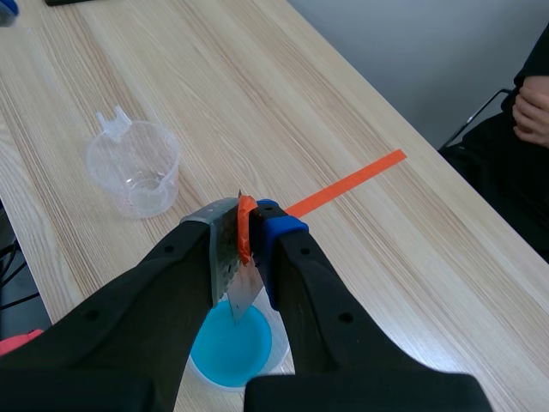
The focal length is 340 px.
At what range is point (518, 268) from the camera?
0.493 meters

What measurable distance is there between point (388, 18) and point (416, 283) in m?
0.726

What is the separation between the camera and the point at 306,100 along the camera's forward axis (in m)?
0.572

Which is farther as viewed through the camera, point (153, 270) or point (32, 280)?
point (32, 280)

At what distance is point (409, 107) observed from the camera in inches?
42.76

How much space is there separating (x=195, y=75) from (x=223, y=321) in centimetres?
39.9

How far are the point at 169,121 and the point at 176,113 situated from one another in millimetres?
19

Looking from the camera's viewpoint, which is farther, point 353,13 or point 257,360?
point 353,13

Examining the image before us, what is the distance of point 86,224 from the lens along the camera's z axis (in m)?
0.394

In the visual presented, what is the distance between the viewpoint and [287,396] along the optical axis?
42 mm

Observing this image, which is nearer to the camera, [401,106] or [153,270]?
[153,270]

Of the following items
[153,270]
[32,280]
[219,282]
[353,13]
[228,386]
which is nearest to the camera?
[153,270]

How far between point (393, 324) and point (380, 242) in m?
0.110

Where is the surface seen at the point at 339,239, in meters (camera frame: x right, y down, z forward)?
(0.080, 0.047, 0.455)

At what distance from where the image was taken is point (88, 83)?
497mm

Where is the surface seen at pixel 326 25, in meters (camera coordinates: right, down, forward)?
(0.126, -0.483, 0.901)

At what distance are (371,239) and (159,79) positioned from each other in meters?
0.408

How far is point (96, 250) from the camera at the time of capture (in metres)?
0.382

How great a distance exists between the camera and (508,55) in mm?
865

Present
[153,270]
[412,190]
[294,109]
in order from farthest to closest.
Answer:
[294,109] → [412,190] → [153,270]

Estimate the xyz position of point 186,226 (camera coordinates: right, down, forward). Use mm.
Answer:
(-28, 7, 100)

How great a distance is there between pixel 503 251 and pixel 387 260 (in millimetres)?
201

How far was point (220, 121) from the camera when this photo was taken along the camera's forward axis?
0.512m
